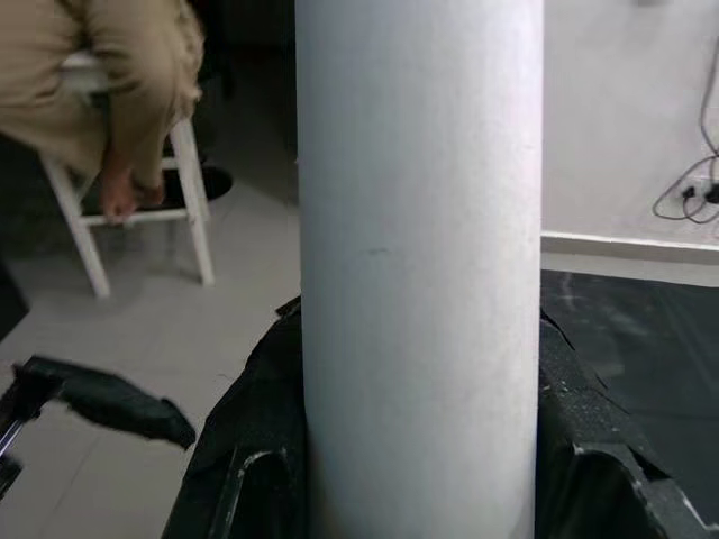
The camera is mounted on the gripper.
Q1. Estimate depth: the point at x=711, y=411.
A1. around 32.9 centimeters

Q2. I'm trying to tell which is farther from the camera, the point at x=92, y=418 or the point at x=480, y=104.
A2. the point at x=92, y=418

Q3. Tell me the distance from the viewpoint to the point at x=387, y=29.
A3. around 5.4 centimeters

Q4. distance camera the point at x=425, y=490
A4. around 5.8 centimeters

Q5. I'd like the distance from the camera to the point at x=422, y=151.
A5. around 5.5 centimeters

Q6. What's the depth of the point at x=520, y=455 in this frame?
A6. around 6.1 centimeters

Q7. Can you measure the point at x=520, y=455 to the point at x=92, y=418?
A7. around 19.6 centimeters

